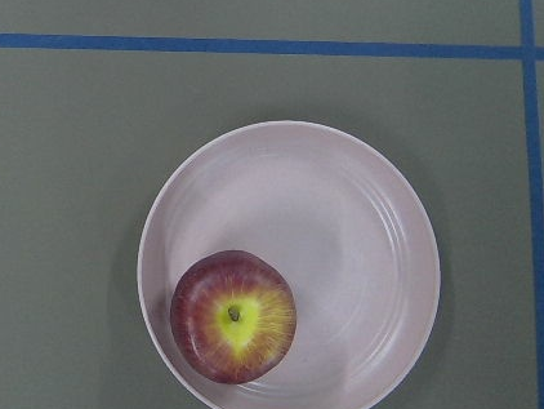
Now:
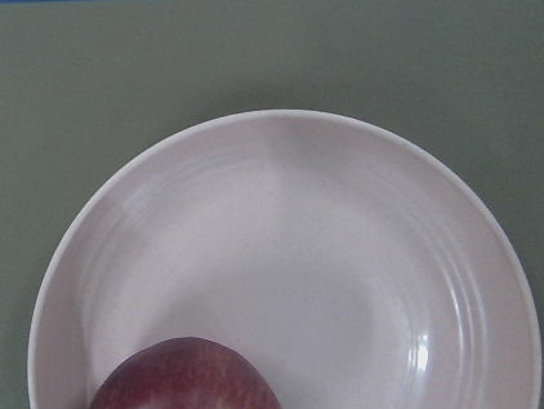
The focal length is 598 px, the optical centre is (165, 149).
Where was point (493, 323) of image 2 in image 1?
[414, 256]
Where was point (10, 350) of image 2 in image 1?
[116, 264]
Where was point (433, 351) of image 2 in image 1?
[378, 274]
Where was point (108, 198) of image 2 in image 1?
[187, 168]
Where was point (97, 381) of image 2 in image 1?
[171, 284]
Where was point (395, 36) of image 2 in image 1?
[359, 83]
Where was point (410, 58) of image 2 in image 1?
[368, 96]
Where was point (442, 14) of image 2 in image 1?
[388, 71]
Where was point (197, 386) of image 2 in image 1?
[243, 267]
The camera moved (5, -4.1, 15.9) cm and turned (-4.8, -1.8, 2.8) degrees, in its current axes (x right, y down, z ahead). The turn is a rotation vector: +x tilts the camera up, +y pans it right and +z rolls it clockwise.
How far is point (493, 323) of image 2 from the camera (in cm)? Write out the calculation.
Same point in image 1: (414, 256)
Lens distortion: small
Corrected for the turn = (414, 256) rotated by (4.8, 1.8, -2.8) degrees = (437, 193)
Parallax in y = 193 - 323 = -130 px
Pixels from centre = 193 - 149 = 44 px
Depth = (focal length * move down - pixels from centre * move ahead) / parallax = (598 * (-4.1) - 44 * 15.9) / (-130) = (-2451.8 - 699.6) / (-130) = -3151.4 / (-130) = 24.2 cm
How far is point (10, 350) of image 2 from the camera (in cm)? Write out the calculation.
Same point in image 1: (116, 264)
Lens distortion: small
Corrected for the turn = (116, 264) rotated by (4.8, 1.8, -2.8) degrees = (140, 214)
Parallax in y = 214 - 350 = -136 px
Pixels from centre = 214 - 149 = 65 px
Depth = (focal length * move down - pixels from centre * move ahead) / parallax = (598 * (-4.1) - 65 * 15.9) / (-136) = (-2451.8 - 1033.5) / (-136) = -3485.3 / (-136) = 25.6 cm
